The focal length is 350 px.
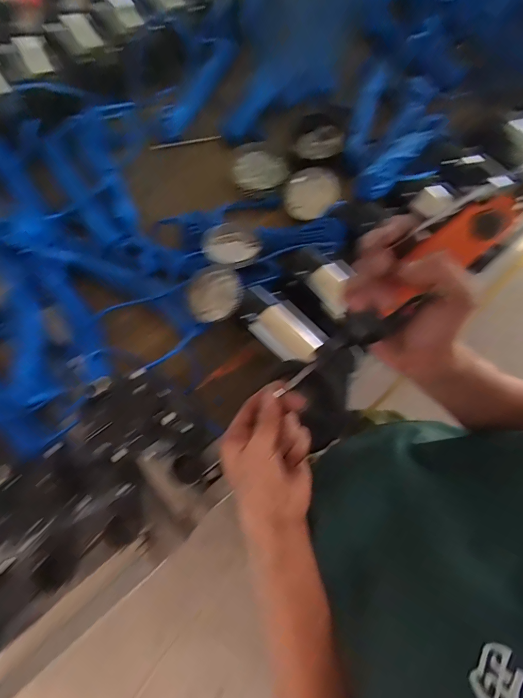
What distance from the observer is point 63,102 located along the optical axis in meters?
0.824

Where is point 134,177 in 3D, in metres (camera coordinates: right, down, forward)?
(-0.377, -0.507, 1.046)

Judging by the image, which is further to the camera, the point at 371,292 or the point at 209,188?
the point at 209,188

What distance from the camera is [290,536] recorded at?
30.3 centimetres

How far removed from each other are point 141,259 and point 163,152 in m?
0.440

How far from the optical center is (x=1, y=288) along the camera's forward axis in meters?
0.732

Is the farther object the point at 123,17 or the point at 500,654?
the point at 123,17

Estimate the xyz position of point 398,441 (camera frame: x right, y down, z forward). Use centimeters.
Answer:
(17.0, 11.4, 43.7)

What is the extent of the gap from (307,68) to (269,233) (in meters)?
0.493

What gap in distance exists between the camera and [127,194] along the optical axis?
0.747m

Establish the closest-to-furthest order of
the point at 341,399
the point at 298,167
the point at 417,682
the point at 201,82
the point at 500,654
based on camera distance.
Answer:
the point at 500,654 < the point at 417,682 < the point at 341,399 < the point at 298,167 < the point at 201,82

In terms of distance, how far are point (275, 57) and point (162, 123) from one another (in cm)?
39.3

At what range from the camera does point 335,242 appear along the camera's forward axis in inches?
29.22

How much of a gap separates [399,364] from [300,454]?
122 mm

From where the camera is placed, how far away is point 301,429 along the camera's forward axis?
0.345m

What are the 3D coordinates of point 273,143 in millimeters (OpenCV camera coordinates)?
(29, -490, 841)

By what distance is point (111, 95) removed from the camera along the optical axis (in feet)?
3.029

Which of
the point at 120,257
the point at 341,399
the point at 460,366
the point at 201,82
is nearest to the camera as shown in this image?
the point at 460,366

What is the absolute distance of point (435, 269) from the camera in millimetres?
243

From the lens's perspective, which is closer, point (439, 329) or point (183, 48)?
point (439, 329)

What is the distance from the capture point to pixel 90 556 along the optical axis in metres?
0.562

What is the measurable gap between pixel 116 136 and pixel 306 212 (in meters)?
0.467

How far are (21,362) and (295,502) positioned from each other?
0.642 meters
